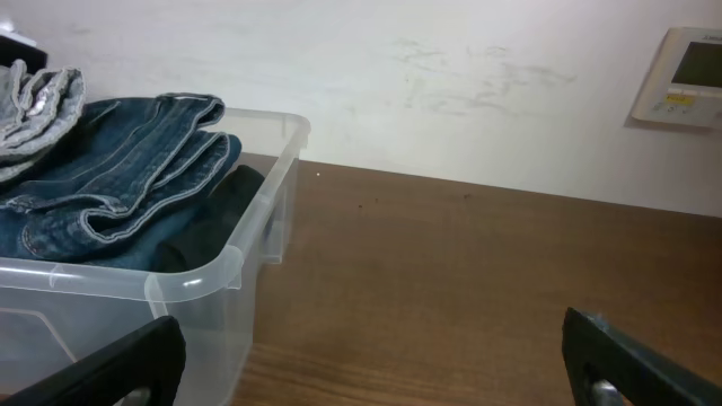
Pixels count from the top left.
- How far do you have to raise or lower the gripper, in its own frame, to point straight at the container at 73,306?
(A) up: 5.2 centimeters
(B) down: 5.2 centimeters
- (B)
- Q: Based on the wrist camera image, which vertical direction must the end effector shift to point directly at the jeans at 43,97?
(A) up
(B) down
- (A)
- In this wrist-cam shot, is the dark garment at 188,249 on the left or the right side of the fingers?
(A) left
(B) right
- (A)
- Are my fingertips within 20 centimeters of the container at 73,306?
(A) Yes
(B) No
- (A)
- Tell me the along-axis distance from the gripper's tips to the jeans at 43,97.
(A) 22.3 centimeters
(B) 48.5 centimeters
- (A)
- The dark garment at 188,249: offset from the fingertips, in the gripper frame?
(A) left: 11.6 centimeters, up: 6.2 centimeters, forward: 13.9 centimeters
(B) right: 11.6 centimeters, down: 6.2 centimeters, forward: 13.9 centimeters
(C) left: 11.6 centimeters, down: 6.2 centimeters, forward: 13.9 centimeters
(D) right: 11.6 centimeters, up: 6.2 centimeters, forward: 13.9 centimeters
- (C)
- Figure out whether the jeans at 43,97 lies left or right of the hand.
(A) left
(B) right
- (A)
